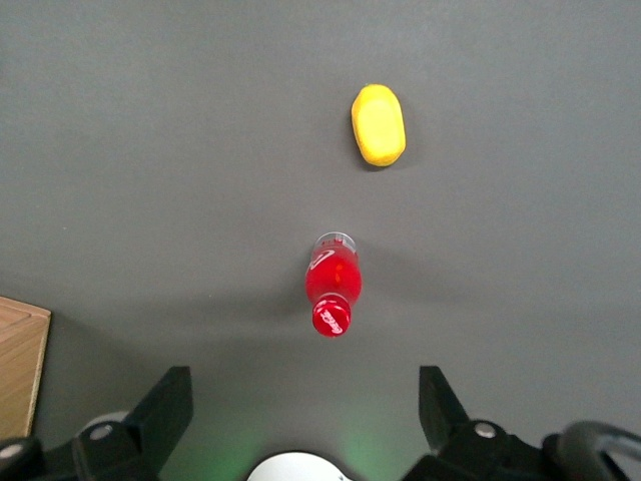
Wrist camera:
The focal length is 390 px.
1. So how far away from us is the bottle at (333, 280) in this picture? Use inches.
~12.2in.
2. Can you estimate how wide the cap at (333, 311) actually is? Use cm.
~2.6cm.
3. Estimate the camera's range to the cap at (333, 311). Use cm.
~27.4cm.
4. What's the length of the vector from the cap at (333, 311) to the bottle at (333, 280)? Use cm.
~4.1cm.
